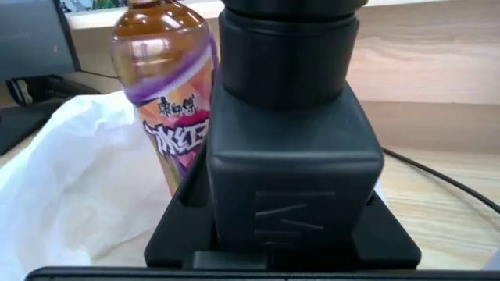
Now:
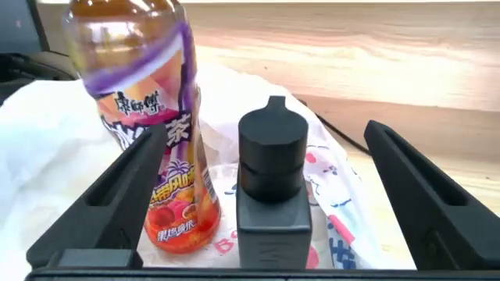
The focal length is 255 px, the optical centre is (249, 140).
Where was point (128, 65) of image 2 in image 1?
[167, 74]
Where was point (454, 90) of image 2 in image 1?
[469, 85]
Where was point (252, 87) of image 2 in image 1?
hidden
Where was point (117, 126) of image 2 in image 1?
[159, 128]
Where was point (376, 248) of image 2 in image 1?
hidden
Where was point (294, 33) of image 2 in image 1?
hidden
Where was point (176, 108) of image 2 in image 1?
[208, 109]
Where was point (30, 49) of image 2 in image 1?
[64, 70]
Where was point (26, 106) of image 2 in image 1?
[72, 117]
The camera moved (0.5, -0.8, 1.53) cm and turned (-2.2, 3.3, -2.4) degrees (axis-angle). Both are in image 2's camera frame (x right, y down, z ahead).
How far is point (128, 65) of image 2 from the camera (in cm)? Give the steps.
In image 1: (167, 74)
Lens distortion: small
With the camera's turn undone = (167, 74) rotated by (2.2, -3.3, 2.4) degrees = (153, 58)
Disparity in x = 153 - 128 = 25 px
Pixels from centre = 153 - 249 = -96 px
Depth = (focal length · move right - pixels from centre · move ahead) / disparity = (255 · 0.5 - (-96) · 1.53) / 25 = (127.5 - (-146.88)) / 25 = 274.38 / 25 = 11.0 cm
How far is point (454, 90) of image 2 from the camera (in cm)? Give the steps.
In image 1: (469, 85)
Lens distortion: small
With the camera's turn undone = (469, 85) rotated by (2.2, -3.3, 2.4) degrees = (448, 86)
Disparity in x = 448 - 454 = -6 px, too small to triangulate
Depth ≈ 37.2 cm
